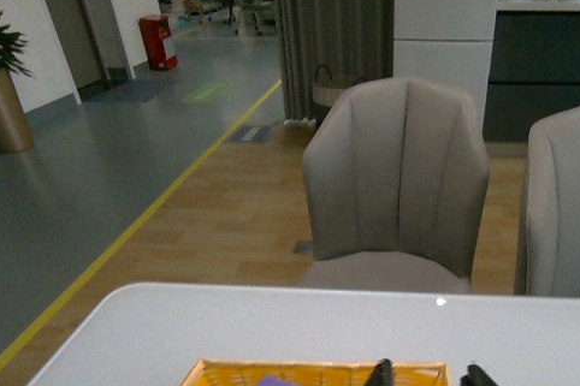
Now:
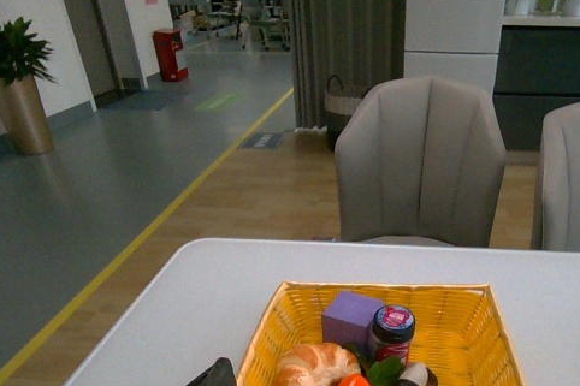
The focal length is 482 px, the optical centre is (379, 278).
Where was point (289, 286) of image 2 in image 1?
[206, 366]
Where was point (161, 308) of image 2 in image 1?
[69, 380]
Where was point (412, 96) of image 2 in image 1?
[387, 101]
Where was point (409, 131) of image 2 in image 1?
[384, 141]
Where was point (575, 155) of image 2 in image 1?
[566, 172]
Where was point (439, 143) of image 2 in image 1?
[417, 154]
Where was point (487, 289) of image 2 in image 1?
[443, 369]
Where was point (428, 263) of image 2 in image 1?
[388, 315]
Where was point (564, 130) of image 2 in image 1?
[553, 143]
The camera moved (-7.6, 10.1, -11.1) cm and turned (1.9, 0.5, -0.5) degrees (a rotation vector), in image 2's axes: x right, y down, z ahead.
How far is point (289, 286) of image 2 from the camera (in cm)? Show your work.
Match in image 1: (206, 366)
Lens distortion: small
Without the rotation = (206, 366) rotated by (-1.9, -0.5, 0.5) degrees = (199, 381)
Shift in y = 381 − 286 = 95 px
Pixels from centre = 381 − 278 = 103 px
Depth = (focal length × move down − pixels from centre × move ahead) / shift = (482 × 10.1 − 103 × (-11.1)) / 95 = (4868.2 − (-1143.3)) / 95 = 6011.5 / 95 = 63.3 cm
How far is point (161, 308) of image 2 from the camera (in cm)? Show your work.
Match in image 1: (69, 380)
Lens distortion: small
Without the rotation = (69, 380) rotated by (-1.9, -0.5, 0.5) degrees = (60, 395)
Shift in x = 60 − 161 = -101 px
Pixels from centre = 60 − 379 = -319 px
Depth = (focal length × move right − pixels from centre × move ahead) / shift = (482 × (-7.6) − (-319) × (-11.1)) / (-101) = (-3663.2 − 3540.9) / (-101) = -7204.1 / (-101) = 71.3 cm
